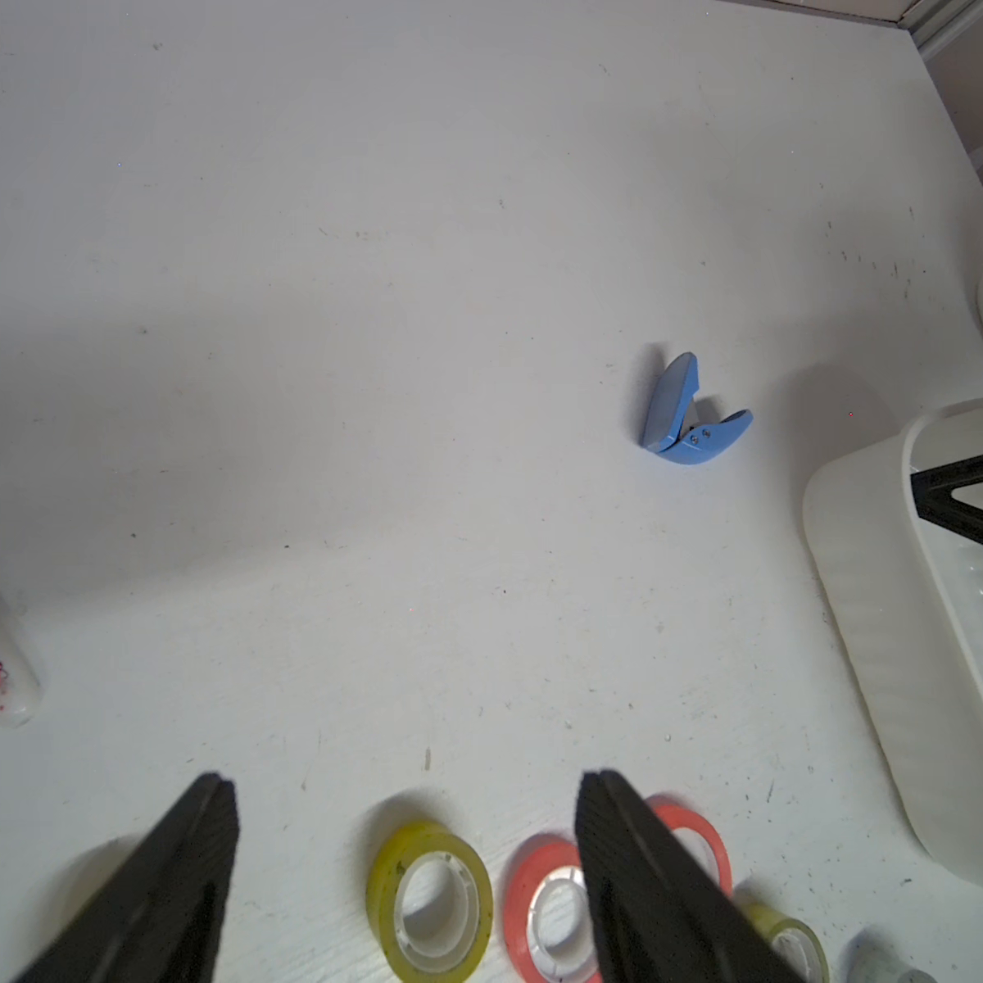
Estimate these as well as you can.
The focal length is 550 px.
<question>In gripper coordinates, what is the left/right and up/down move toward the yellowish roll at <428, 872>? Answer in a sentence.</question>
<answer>The sideways and vertical offset from the gripper's axis to the yellowish roll at <428, 872> is 0.007 m to the right and 0.144 m down.</answer>
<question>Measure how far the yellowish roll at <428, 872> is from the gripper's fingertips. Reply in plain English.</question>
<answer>Straight-line range from the fingertips to the yellowish roll at <428, 872>: 0.160 m.</answer>
